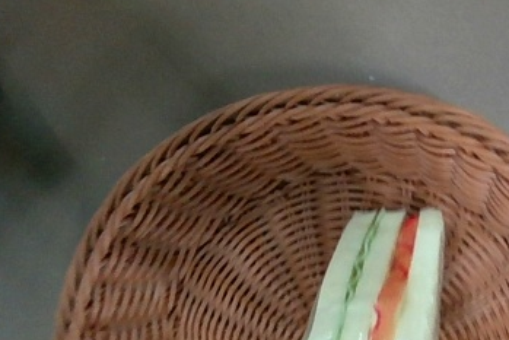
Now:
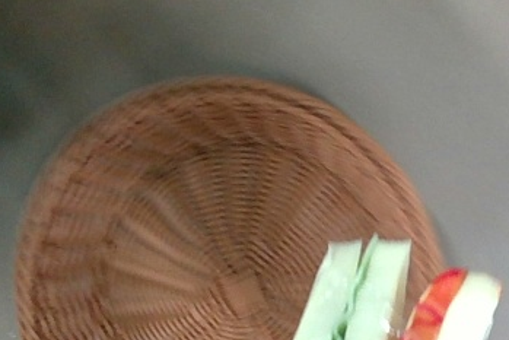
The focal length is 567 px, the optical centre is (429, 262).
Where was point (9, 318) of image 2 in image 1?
out of view
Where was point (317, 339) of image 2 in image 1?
moved
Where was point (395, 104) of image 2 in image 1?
out of view
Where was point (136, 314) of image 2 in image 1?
out of view
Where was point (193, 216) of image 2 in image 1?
[280, 277]
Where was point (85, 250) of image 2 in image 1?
[144, 328]
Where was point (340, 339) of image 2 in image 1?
moved
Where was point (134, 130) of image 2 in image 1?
[200, 168]
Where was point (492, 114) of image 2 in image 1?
out of view
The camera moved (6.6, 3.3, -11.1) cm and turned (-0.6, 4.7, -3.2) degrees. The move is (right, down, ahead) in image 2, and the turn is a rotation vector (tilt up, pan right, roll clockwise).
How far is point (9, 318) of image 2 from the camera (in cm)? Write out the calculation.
In image 1: out of view, so can't triangulate
Estimated depth ≈ 43.9 cm
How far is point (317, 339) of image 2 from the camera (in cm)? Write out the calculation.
In image 1: it moved, so can't triangulate
Estimated depth ≈ 14.9 cm
